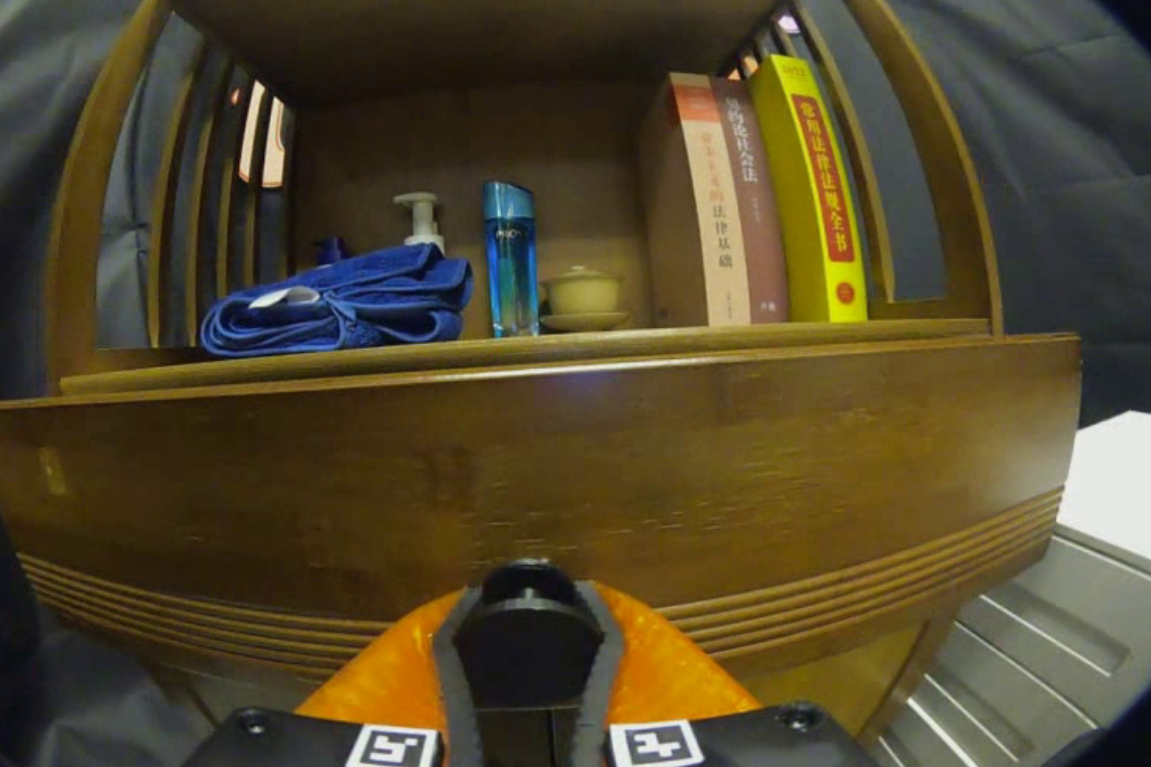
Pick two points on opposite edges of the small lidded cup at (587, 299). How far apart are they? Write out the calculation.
Physical size: about 8.1 cm
Edges: (545, 299), (621, 299)
Size in the image = 621 - 545 = 76 px
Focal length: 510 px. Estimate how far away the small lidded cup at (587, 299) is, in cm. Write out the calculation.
Distance from the camera = focal length * physical size / size in the image = 510 * 8.1 / 76 = 54.4 cm
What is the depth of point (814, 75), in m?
0.331
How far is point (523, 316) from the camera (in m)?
0.561
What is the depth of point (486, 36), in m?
0.454
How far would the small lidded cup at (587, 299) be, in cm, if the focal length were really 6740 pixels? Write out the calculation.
Distance from the camera = focal length * physical size / size in the image = 6740 * 8.1 / 76 = 718.3 cm
